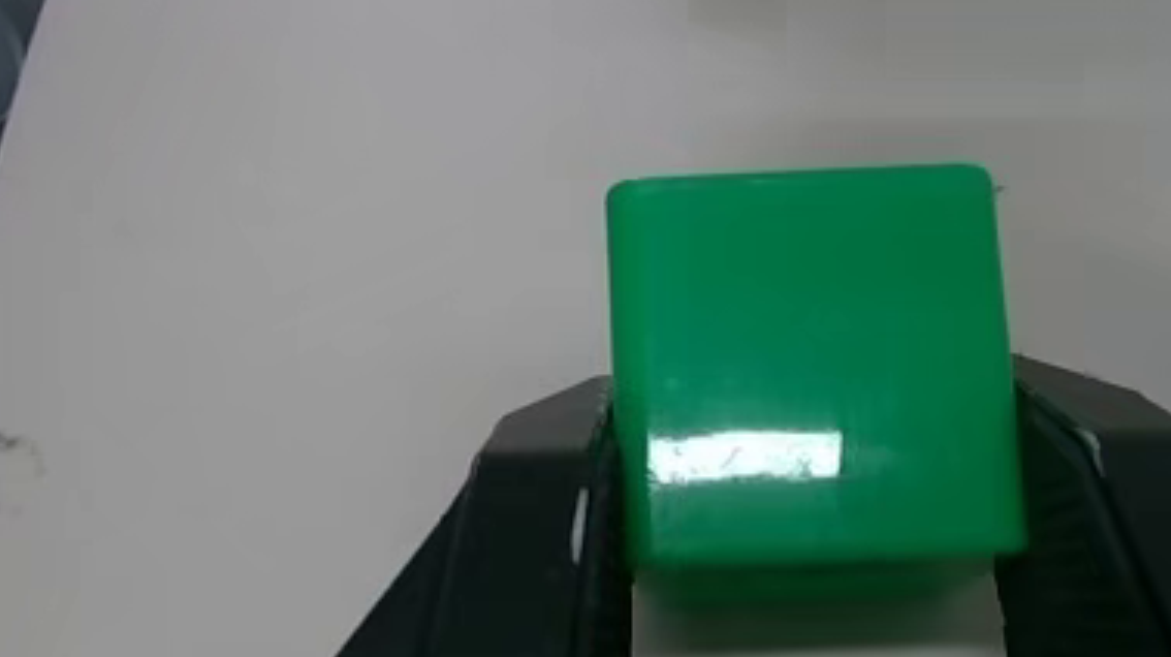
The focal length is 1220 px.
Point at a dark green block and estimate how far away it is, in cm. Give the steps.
Position in the image: (806, 361)
Edges: (616, 396), (1011, 368)
Size in the image = √((1011 − 616)² + (396 − 368)²) = 396 px
Real size ≈ 2.8 cm
Distance = focal length × real size / size in the image = 1220 × 2.8 / 396 = 8.6 cm
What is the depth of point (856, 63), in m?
0.125
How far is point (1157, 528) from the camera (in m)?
0.070
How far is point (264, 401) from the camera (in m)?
0.113
